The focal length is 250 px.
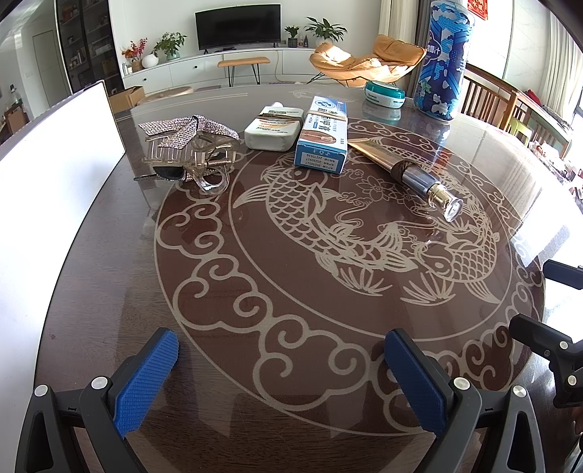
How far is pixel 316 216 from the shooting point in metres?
0.172

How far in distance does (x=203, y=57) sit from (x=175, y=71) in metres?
0.351

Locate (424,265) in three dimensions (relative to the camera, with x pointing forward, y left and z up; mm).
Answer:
(148, -90, -18)

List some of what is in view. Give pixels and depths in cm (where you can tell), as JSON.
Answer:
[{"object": "gold tube", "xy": [405, 171], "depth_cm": 18.6}, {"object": "white cabinet", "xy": [206, 65], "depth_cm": 208.4}, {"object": "sparkly hair clip", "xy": [190, 151], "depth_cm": 15.9}, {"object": "television", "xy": [238, 26]}, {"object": "white container", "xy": [42, 191]}, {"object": "white bottle", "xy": [272, 129], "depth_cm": 22.8}]

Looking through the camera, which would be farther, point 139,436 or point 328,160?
point 328,160

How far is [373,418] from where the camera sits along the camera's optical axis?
0.290ft

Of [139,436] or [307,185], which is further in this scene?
[307,185]

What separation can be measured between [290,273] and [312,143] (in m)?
0.113

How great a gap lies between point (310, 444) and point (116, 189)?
26.0 centimetres

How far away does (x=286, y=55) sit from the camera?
2119 mm

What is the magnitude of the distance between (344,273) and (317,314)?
0.031m

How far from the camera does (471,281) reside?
0.140 meters

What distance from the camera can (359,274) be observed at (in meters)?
0.142

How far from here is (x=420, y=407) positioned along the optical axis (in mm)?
63

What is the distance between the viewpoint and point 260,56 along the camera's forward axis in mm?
2089

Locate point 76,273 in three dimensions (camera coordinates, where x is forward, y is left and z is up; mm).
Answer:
(133, 162, -24)

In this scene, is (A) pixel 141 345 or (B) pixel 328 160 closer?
(A) pixel 141 345

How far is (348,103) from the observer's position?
351 mm
